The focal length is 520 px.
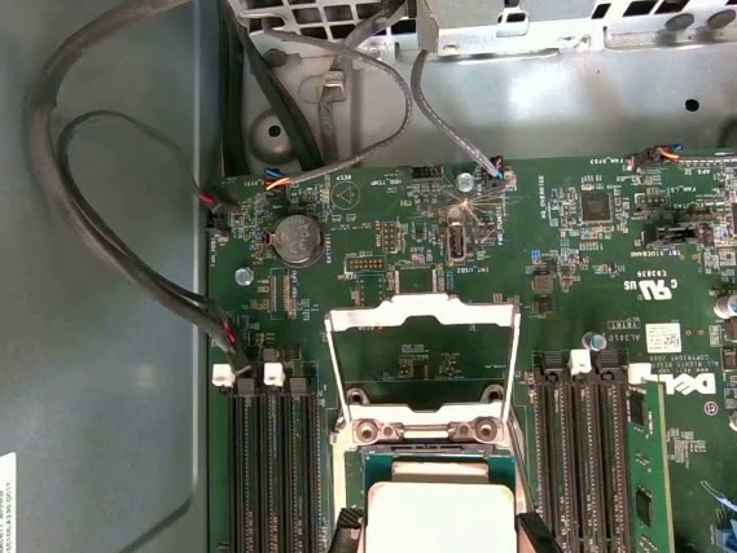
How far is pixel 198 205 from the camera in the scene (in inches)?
8.58

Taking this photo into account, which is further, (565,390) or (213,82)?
(213,82)

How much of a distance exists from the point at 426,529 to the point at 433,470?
0.016m

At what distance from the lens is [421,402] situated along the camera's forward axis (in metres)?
0.206

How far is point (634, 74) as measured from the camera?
0.744 ft

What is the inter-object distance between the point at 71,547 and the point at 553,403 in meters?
0.164

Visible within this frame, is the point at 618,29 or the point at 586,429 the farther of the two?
the point at 618,29

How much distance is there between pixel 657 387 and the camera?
0.167 metres

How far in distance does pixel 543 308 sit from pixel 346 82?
0.135m

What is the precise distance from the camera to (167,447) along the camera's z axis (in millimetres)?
187

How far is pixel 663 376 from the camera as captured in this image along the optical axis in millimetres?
198

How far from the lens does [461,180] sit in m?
0.212

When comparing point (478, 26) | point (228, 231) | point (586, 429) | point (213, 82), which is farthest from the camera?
point (213, 82)

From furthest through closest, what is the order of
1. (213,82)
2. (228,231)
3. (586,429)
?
(213,82) → (228,231) → (586,429)

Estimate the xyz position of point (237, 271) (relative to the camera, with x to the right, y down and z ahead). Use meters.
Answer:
(-0.055, -0.002, 0.219)

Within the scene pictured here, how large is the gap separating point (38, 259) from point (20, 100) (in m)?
0.038

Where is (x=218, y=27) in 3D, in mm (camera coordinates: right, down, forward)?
(-72, -120, 250)

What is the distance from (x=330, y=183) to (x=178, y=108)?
6.8 cm

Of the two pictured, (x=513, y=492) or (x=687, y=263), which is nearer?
(x=513, y=492)

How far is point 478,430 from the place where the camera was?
19.6cm

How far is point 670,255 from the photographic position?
0.663ft

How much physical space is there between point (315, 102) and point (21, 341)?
0.167 metres

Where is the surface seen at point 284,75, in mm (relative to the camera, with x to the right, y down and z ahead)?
(-40, -95, 247)
